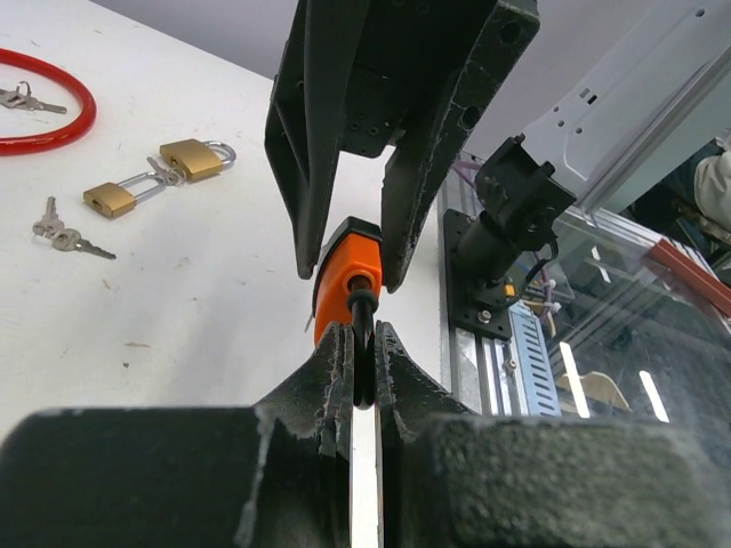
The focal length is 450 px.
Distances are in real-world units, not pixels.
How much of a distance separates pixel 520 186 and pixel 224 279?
276 mm

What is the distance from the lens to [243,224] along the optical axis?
0.423m

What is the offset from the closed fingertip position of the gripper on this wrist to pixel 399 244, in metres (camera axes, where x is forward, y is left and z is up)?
(0.041, -0.014, 0.032)

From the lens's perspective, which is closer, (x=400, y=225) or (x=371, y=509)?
(x=400, y=225)

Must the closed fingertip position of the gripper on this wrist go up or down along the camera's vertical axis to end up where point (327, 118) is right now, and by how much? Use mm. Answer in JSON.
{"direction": "up", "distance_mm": 77}

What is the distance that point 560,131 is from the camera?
39.4 centimetres

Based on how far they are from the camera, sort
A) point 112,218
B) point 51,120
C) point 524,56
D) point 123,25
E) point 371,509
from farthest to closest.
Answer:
point 524,56
point 123,25
point 51,120
point 112,218
point 371,509

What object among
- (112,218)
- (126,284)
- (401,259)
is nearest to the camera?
(401,259)

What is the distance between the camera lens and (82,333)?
0.960 feet

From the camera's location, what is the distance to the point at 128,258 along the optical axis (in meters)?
0.346

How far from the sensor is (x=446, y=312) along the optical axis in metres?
0.452

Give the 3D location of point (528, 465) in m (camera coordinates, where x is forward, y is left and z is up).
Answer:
(0.032, -0.012, -0.013)

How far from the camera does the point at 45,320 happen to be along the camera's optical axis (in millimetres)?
289

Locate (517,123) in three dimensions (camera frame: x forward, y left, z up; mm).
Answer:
(718, -245, 249)

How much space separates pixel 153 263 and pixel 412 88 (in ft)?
0.839

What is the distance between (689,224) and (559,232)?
1.408m

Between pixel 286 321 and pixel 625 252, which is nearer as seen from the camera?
pixel 286 321

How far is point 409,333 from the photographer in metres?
0.412

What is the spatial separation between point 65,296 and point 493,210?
0.367 meters

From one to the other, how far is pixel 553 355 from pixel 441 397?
1.427 ft

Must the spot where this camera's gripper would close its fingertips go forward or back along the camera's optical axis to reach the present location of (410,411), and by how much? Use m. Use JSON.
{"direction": "back", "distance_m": 0.072}

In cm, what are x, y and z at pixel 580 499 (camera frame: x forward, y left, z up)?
(3.0, -1.5, -1.5)

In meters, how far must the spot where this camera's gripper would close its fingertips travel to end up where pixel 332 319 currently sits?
0.021

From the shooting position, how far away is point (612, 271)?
2.178 ft

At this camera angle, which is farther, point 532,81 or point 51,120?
point 532,81

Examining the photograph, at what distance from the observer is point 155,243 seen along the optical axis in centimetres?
36.7

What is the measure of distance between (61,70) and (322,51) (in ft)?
1.470
